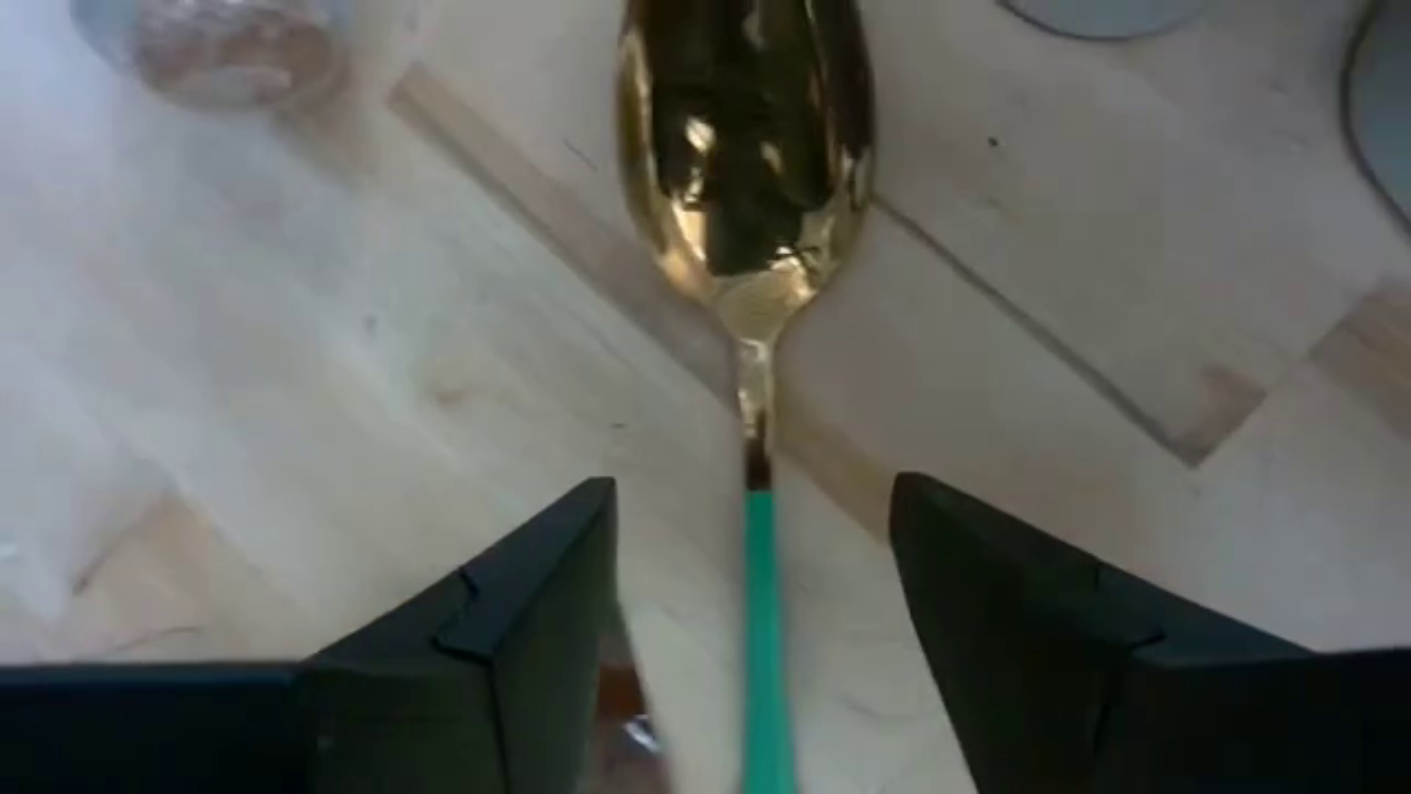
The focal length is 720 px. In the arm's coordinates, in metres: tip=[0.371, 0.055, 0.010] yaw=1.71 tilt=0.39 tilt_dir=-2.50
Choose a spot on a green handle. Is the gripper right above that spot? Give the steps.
Green handle: pixel (763, 620)
Where the gripper would land: (779, 498)
Gap right in the picture ≈ -0.003 m
Gap up in the picture ≈ -0.022 m
Picture right, in the arm's axes = (cos(yaw), sin(yaw)) = (cos(1.71), sin(1.71)) = (-0.139, 0.990)
Picture up, in the arm's axes = (-sin(yaw), cos(yaw)) = (-0.990, -0.139)
Move = gap right * picture right + gap up * picture up = -0.003 * (-0.139, 0.990) + (-0.022) * (-0.990, -0.139) = (0.022, 0.000) m
Target = tip + move = (0.371, 0.055) + (0.022, 0.000) = (0.393, 0.055) m
Length of the move = sqrt(0.022^2 + 0.000^2) = 0.022 m
Lined up (within 0.02 m)? 0.022 >= 0.02, so no
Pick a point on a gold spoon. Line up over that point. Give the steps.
Gold spoon: pixel (744, 133)
Where the gripper would land: (779, 498)
Gap right in the picture ≈ -0.004 m
Gap up in the picture ≈ 0.059 m
Picture right, in the arm's axes = (cos(yaw), sin(yaw)) = (cos(1.71), sin(1.71)) = (-0.139, 0.990)
Picture up, in the arm's axes = (-sin(yaw), cos(yaw)) = (-0.990, -0.139)
Move = gap right * picture right + gap up * picture up = -0.004 * (-0.139, 0.990) + 0.059 * (-0.990, -0.139) = (-0.058, -0.012) m
Target = tip + move = (0.371, 0.055) + (-0.058, -0.012) = (0.313, 0.043) m
Length of the move = sqrt((-0.058)^2 + (-0.012)^2) = 0.059 m
Already lined up (within 0.02 m)? 0.059 >= 0.02, so no
